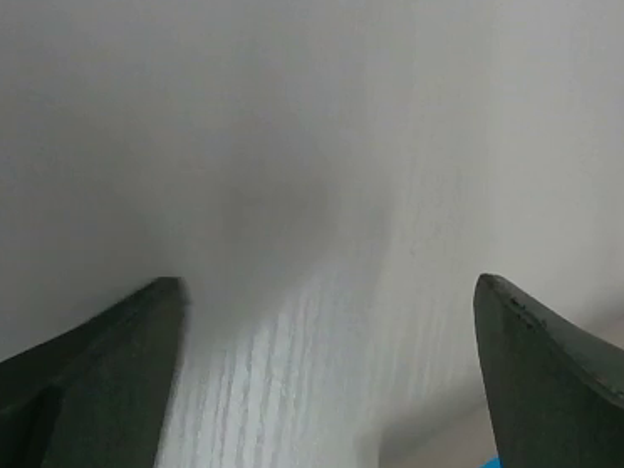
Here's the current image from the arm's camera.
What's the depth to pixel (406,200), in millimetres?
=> Approx. 187 millimetres.
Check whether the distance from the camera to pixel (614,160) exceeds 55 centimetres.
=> Nope.
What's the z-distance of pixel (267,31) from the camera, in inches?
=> Approx. 6.3 inches.
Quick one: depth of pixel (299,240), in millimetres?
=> Approx. 171 millimetres.
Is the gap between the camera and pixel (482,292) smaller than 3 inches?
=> Nope.
